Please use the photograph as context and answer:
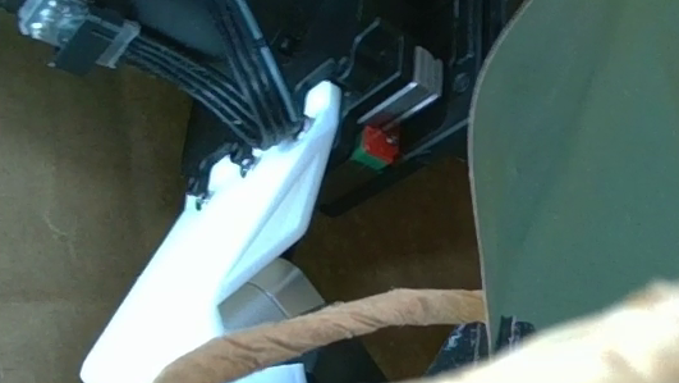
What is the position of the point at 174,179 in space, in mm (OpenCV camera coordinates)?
(-44, -3, 240)

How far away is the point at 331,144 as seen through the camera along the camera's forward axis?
163 millimetres

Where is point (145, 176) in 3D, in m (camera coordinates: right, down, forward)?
(-0.050, -0.004, 0.235)

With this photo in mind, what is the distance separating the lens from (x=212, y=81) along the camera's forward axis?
0.568 ft

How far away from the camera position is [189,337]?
0.542ft

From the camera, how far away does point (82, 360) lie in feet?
0.69

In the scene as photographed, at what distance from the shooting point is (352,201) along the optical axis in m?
0.18

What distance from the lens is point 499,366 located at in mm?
115

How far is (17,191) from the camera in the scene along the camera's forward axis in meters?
0.21

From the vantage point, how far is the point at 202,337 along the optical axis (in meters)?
0.16

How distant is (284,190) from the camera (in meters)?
0.16

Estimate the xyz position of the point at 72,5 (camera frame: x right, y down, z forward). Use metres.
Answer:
(-0.046, -0.033, 0.161)
